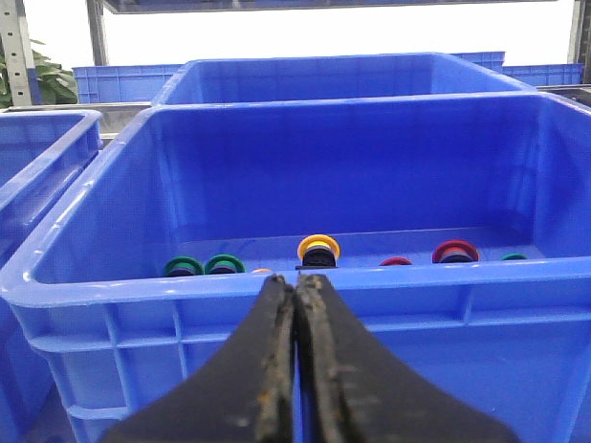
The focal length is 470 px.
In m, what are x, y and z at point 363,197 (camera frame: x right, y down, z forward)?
(0.078, -0.027, 0.533)

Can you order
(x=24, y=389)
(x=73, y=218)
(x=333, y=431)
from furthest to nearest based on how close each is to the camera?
(x=24, y=389), (x=73, y=218), (x=333, y=431)

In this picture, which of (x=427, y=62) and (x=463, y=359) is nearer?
(x=463, y=359)

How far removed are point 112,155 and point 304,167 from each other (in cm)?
21.7

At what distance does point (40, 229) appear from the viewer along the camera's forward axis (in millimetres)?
258

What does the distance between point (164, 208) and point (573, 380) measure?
0.378 m

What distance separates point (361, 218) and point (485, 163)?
149mm

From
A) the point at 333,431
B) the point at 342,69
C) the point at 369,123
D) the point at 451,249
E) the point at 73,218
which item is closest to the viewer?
the point at 333,431

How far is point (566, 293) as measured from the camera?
0.722 ft

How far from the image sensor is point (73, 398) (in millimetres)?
242

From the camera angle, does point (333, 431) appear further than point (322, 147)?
No

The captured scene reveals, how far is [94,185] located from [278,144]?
227 millimetres

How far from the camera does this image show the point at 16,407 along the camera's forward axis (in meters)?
0.307

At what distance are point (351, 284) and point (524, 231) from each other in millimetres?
406

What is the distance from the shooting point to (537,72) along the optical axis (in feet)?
6.200

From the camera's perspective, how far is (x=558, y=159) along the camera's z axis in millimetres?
470

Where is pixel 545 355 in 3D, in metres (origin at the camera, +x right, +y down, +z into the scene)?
(0.125, 0.067, 0.241)

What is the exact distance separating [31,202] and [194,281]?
179mm

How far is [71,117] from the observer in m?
0.471

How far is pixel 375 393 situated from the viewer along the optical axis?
66 millimetres

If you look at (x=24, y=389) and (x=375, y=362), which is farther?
(x=24, y=389)

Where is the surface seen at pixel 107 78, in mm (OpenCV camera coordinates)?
(-582, -442, 1441)

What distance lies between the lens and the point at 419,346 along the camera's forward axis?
0.763ft
